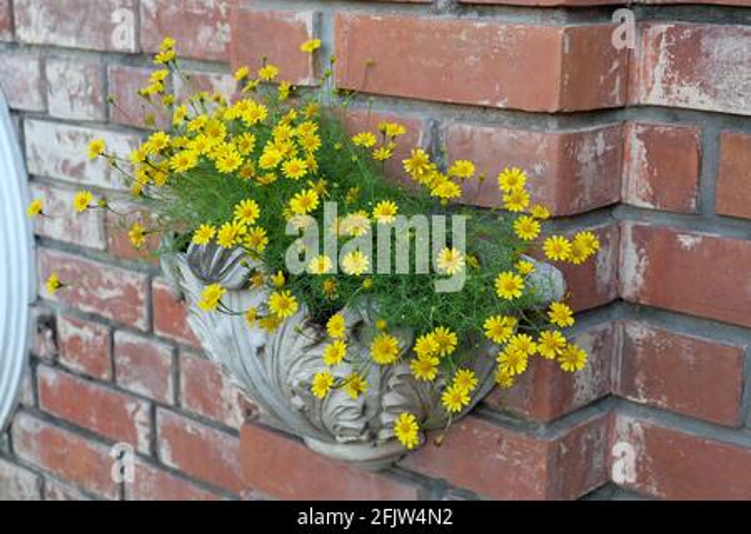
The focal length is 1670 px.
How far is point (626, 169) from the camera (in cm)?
138.4
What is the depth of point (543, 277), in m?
1.331
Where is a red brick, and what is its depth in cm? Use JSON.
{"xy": [479, 60], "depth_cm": 133.1}
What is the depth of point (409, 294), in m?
1.295
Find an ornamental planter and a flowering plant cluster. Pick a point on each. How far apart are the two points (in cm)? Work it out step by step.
Ornamental planter: pixel (302, 359), depth ≈ 135.6 cm
Flowering plant cluster: pixel (324, 164), depth ≈ 137.2 cm
Offset across the image ≈ 16.0 cm
Depth offset = 137.2 − 135.6 = 1.6 cm
Straight-line distance = √(offset across the image² + depth offset²) = √(16.0² + 1.6²) = 16.1 cm
